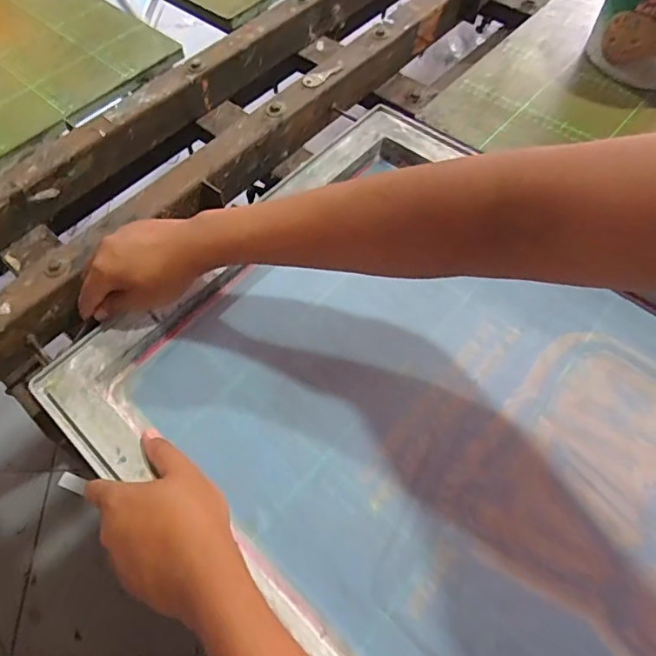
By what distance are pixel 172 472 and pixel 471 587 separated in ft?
0.737

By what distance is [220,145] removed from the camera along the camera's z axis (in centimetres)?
54.3

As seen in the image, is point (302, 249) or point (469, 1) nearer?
point (302, 249)

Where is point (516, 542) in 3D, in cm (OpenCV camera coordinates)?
(13.4, 15.3, 41.8)

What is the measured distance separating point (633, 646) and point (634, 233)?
280mm

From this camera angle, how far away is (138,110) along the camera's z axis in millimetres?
594

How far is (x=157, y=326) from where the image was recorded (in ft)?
1.540

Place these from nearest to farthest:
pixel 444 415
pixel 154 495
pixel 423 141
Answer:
pixel 154 495 → pixel 444 415 → pixel 423 141

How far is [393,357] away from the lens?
487mm

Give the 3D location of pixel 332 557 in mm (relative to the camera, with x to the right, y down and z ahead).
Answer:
(1, 166, 409)

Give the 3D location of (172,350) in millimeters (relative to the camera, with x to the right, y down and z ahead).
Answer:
(-145, 19, 483)

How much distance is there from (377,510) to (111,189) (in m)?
0.568

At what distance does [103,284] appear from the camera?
432mm

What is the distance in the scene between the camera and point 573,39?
2.379 ft

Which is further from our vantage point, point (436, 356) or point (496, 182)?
point (436, 356)

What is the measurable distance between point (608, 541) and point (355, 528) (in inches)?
7.14

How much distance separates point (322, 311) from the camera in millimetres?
508

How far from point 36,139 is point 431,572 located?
639 mm

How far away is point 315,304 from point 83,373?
0.709ft

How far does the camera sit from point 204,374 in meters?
0.473

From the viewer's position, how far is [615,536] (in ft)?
1.387

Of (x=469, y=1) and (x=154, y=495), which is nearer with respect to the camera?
(x=154, y=495)

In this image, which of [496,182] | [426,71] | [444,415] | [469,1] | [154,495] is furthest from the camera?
[426,71]
